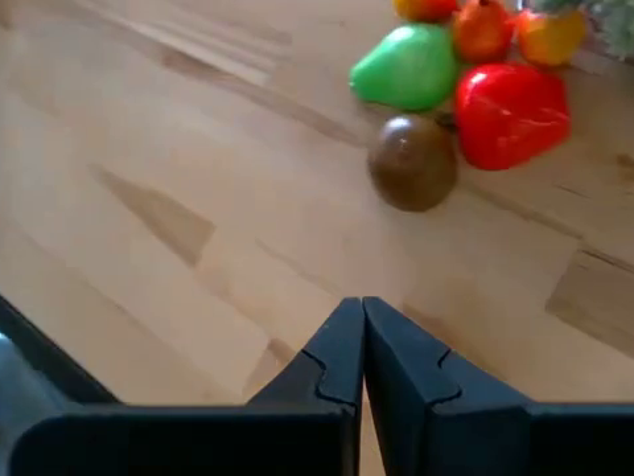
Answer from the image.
<question>Is pixel [332, 282] more distant from the camera than 0.1m?</question>
<answer>Yes.</answer>
<question>Which of these two is further from the camera: pixel [79, 44], pixel [275, 300]? Reply in plain English.</question>
<answer>Comparing how far pixel [79, 44] and pixel [275, 300] are from the camera, the farther is pixel [79, 44].</answer>
<question>Please report the distance between the lens and pixel [402, 123]. Reply in plain English.</question>
<answer>In this image, the depth of pixel [402, 123] is roughly 0.221m.</answer>
